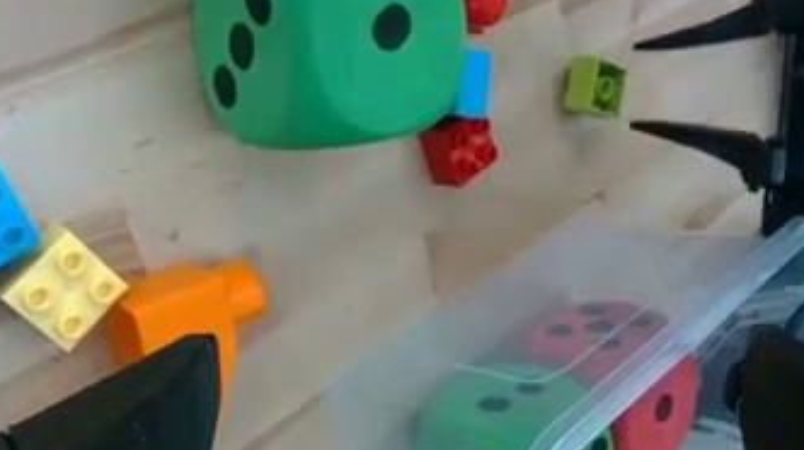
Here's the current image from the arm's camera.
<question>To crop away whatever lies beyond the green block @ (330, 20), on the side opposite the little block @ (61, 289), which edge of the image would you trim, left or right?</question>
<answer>right</answer>
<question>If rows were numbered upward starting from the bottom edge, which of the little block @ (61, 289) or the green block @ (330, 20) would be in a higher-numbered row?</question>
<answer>the green block</answer>
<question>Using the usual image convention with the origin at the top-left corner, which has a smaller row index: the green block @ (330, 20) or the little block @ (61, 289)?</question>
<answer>the green block</answer>
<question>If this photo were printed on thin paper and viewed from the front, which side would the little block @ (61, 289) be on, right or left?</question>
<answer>left</answer>
